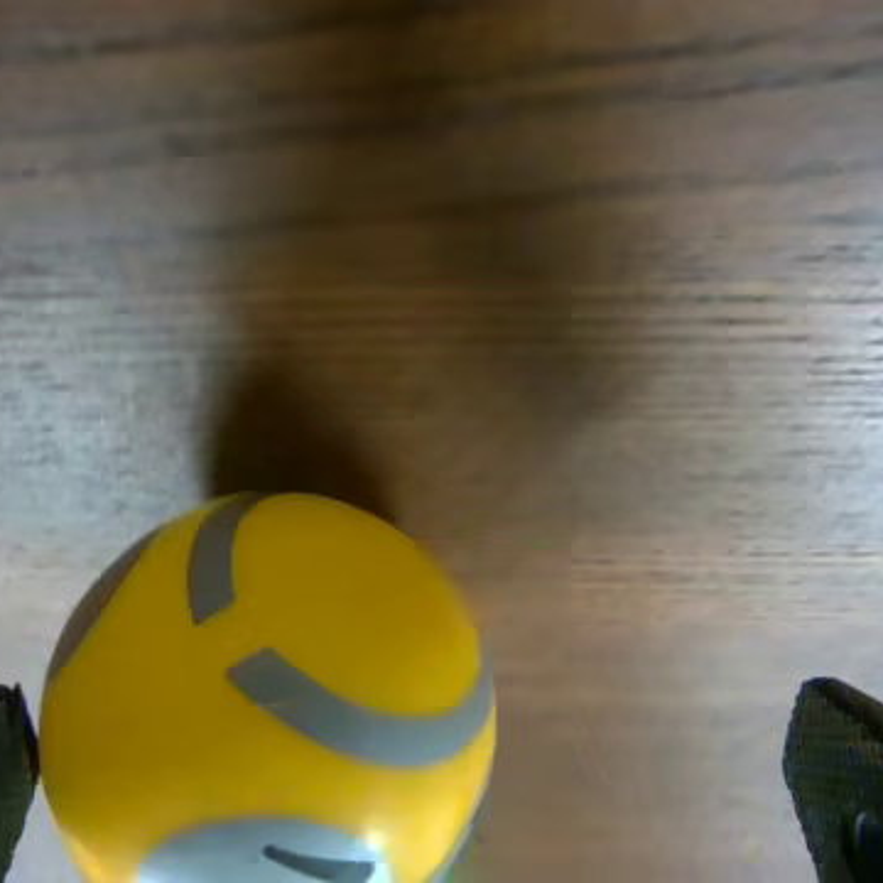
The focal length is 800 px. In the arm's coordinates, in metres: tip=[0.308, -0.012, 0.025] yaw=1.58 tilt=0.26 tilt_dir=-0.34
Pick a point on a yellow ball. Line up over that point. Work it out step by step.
Yellow ball: pixel (271, 724)
Spot straight below the gripper: (409, 725)
Error right in the image ~ -0.013 m
Error up in the image ~ 0.011 m
Image right, in the arm's axes = (cos(yaw), sin(yaw)) = (cos(1.58), sin(1.58)) = (-0.009, 1.000)
Image up, in the arm's axes = (-sin(yaw), cos(yaw)) = (-1.000, -0.009)
Move = error right * image right + error up * image up = -0.013 * (-0.009, 1.000) + 0.011 * (-1.000, -0.009) = (-0.011, -0.013) m
New position = tip + move = (0.308, -0.012) + (-0.011, -0.013) = (0.297, -0.025) m
Length of the move = sqrt((-0.011)**2 + (-0.013)**2) = 0.017 m
Lined up before moving (within 0.02 m)? 0.017 < 0.02, so yes
